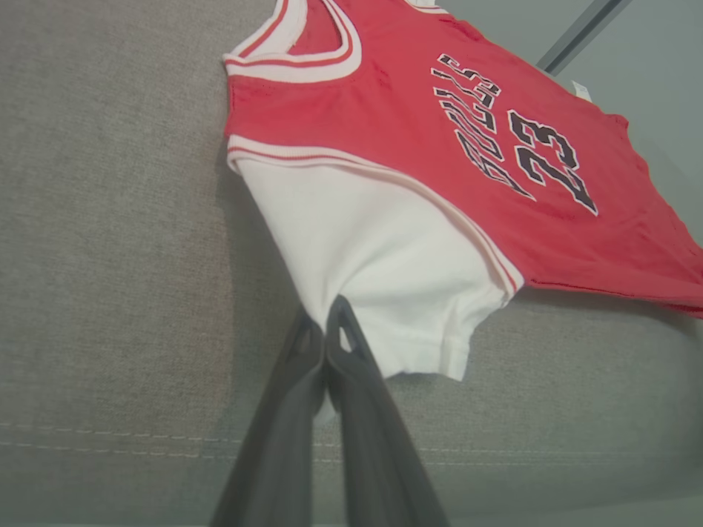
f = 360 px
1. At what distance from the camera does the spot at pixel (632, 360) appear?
10.4 in
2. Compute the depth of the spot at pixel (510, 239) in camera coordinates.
9.1 in
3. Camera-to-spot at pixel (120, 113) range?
6.4 in
